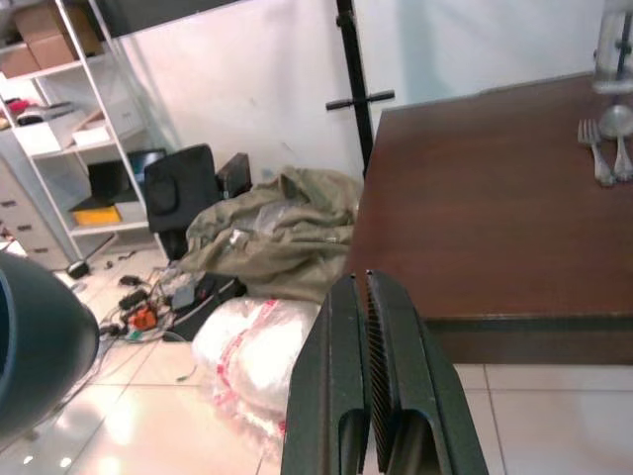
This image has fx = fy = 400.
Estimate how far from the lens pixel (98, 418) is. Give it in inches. 47.5 in.
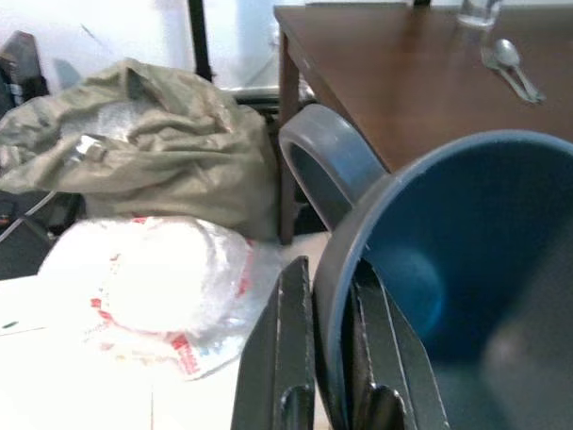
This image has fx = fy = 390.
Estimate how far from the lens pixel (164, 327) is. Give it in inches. 31.0 in.
